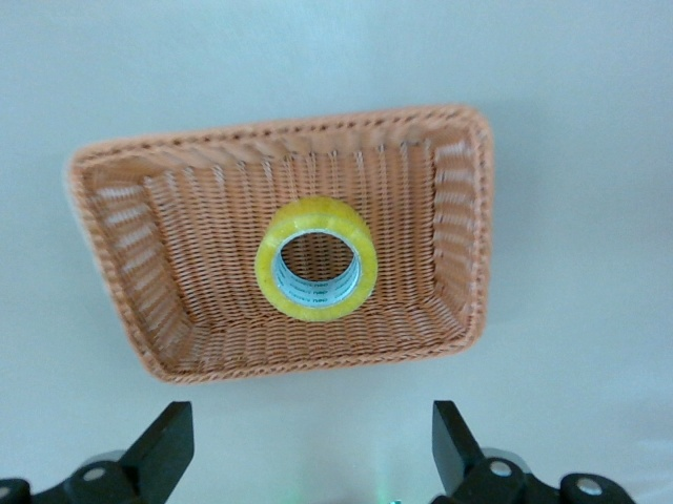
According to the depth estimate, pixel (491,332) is 48.0 cm from the camera.
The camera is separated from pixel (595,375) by 51.7 cm.
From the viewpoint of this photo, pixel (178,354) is 42.1 cm away.
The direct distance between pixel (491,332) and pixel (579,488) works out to 40.6 cm.
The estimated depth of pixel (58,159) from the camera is 37.3 cm.
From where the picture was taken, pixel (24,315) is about 43.8 cm away.
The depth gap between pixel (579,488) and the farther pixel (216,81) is 25.9 cm.
